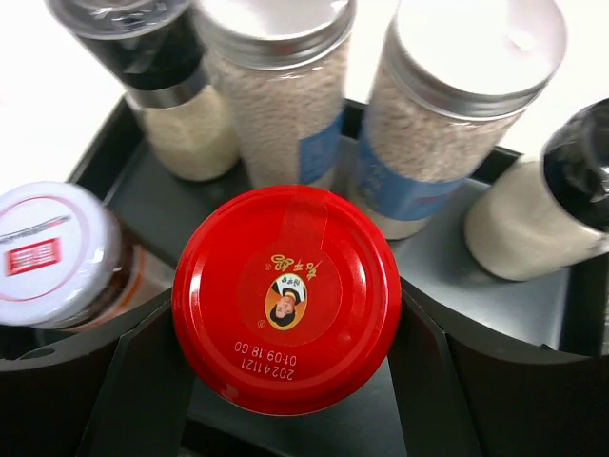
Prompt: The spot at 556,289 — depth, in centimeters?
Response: Around 24.2 cm.

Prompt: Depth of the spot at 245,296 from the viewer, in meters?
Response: Around 0.106 m.

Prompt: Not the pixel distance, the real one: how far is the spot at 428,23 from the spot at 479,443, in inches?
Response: Around 4.7 in.

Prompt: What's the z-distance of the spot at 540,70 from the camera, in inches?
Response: Around 4.5 in.

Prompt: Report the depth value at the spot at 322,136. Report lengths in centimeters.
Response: Around 17.9 cm.

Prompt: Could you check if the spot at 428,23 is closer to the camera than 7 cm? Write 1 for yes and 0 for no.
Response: 0

